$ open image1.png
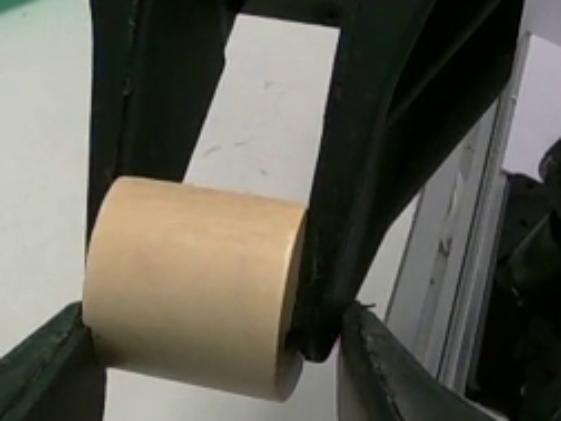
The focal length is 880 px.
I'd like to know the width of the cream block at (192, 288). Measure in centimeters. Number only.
3.1
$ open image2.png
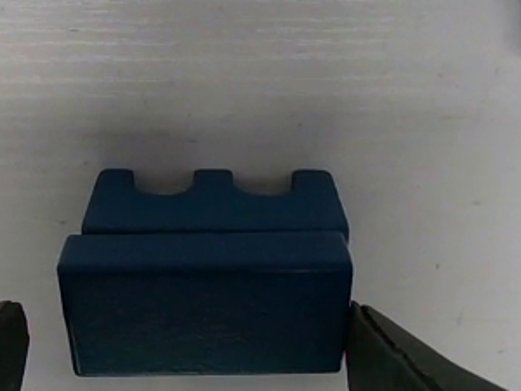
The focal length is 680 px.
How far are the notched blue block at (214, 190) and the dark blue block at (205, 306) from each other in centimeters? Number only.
3.3
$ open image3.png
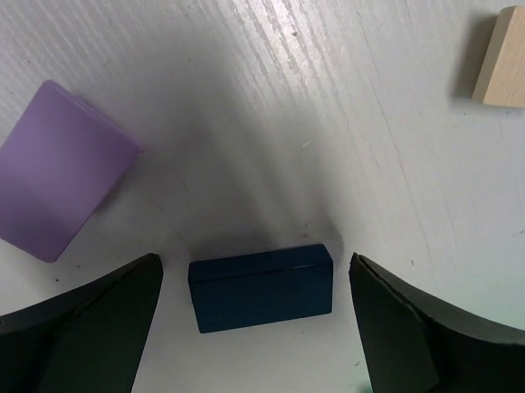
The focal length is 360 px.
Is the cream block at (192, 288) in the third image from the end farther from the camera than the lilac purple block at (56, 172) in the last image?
yes
